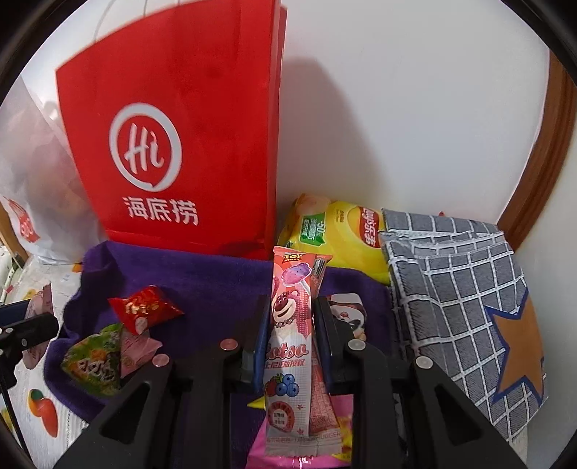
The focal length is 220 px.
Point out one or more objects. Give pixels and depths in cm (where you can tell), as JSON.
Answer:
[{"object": "grey checked bag", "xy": [459, 289], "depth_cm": 21.3}, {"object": "red candy", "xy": [143, 311], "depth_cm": 16.7}, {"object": "yellow chip bag", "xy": [335, 234], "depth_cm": 25.0}, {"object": "tall pink lollipop packet", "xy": [290, 325], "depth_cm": 9.3}, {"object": "green triangular packet", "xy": [95, 365]}]

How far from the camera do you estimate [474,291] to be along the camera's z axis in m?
0.208

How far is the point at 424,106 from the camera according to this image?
21.8 centimetres

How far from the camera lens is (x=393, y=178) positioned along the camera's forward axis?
29.3 cm

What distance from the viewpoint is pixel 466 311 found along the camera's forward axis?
0.637 ft

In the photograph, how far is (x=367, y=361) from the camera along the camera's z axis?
65 mm

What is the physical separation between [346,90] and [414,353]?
28.3cm

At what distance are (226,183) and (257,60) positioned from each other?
0.320 ft

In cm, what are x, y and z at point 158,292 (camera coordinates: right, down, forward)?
(-13.4, 5.8, 19.8)

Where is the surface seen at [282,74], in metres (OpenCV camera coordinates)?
(-0.008, -0.186, 0.213)

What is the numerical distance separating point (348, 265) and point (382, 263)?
0.047 meters

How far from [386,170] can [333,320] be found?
10.30 inches

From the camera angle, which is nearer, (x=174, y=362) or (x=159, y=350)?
(x=174, y=362)

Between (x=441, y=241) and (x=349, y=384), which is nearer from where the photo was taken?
(x=349, y=384)

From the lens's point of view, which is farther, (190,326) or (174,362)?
(190,326)

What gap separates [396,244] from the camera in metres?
0.214

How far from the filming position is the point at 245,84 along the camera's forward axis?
11.7 cm

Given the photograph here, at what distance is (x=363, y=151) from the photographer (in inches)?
10.68
